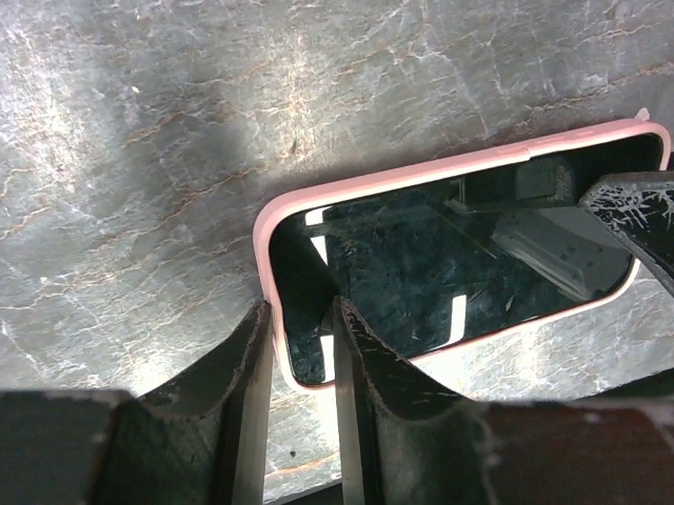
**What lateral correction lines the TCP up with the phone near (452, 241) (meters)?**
right 0.051 meters

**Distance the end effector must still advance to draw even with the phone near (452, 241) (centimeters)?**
2.2 centimeters

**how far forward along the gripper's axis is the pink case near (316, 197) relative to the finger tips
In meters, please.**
0.018 meters

